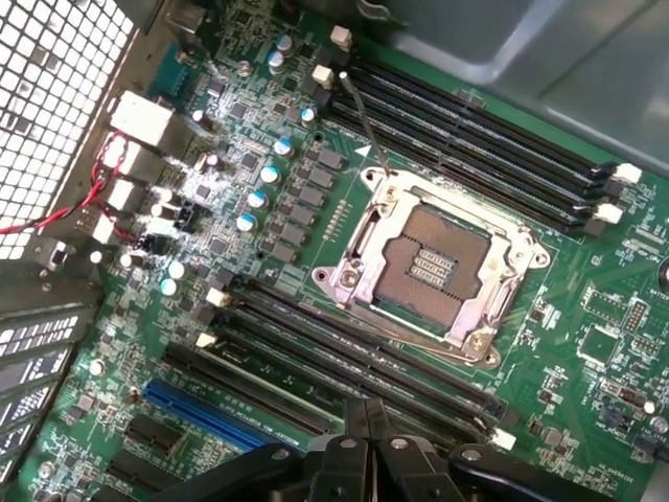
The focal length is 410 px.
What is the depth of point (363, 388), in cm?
20.4
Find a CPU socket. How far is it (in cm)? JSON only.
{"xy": [433, 266], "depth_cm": 20.6}
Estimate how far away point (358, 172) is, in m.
0.209
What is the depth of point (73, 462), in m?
0.210
